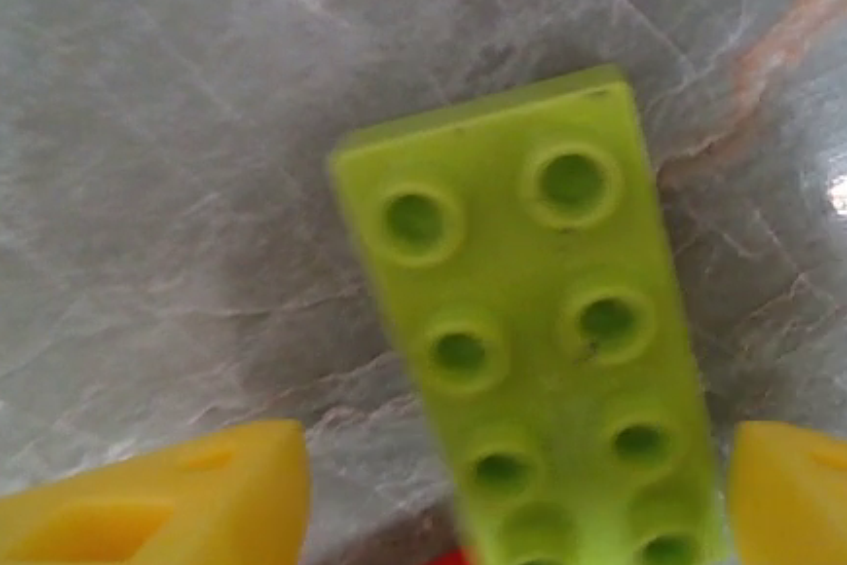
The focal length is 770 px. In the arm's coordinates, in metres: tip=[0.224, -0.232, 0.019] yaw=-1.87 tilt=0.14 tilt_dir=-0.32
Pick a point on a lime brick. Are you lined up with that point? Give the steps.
Lime brick: at (536, 330)
Going straight down, the gripper lands at: (516, 457)
Error right in the image ≈ 0.003 m
Error up in the image ≈ 0.021 m
Image right, in the arm's axes = (cos(yaw), sin(yaw)) = (cos(-1.87), sin(-1.87)) = (-0.295, -0.956)
Image up, in the arm's axes = (-sin(yaw), cos(yaw)) = (0.956, -0.295)
Move = error right * image right + error up * image up = 0.003 * (-0.295, -0.956) + 0.021 * (0.956, -0.295) = (0.019, -0.009) m
New position = tip + move = (0.224, -0.232) + (0.019, -0.009) = (0.243, -0.241) m
Distance to move = sqrt(0.019^2 + (-0.009)^2) = 0.021 m
Lined up (within 0.02 m)? 0.021 >= 0.02, so no
